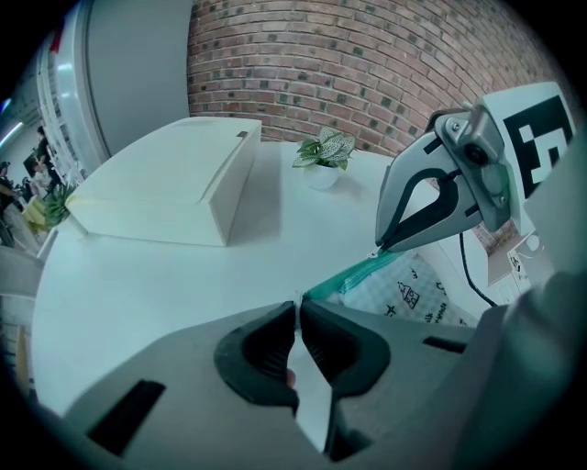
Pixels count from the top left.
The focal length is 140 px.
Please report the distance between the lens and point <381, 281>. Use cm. 11.5 cm.
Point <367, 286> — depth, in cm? 11.1 cm.
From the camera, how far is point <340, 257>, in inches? 5.7 in.
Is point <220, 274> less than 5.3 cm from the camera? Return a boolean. False
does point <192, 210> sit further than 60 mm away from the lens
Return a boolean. True
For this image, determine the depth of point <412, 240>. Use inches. 4.3 in.
